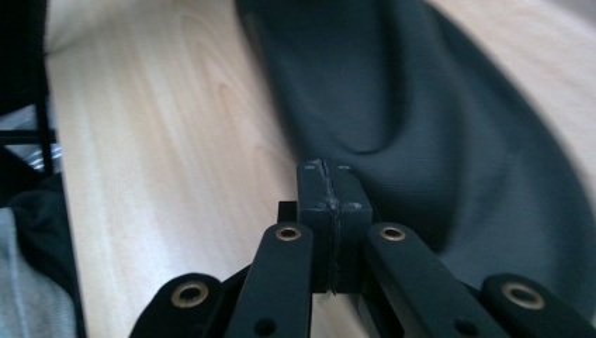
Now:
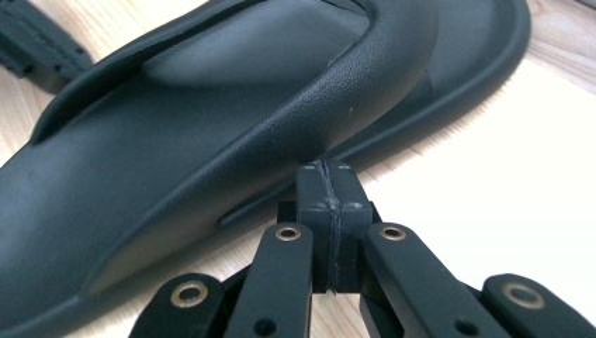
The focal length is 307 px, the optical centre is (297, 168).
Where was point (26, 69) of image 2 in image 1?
moved
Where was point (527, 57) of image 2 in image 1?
out of view
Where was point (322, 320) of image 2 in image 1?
hidden
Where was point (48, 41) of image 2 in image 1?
moved
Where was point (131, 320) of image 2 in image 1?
hidden
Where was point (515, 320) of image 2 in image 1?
on the gripper
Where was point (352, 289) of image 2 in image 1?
on the gripper
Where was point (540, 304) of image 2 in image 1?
on the gripper
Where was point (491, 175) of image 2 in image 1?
out of view
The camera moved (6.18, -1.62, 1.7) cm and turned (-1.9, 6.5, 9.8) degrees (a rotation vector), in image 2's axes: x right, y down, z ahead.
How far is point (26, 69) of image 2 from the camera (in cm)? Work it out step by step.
In image 1: it moved, so can't triangulate
Depth by eye ≈ 13.3 cm
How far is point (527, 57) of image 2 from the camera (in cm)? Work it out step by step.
In image 1: out of view, so can't triangulate
Depth by eye ≈ 14.0 cm
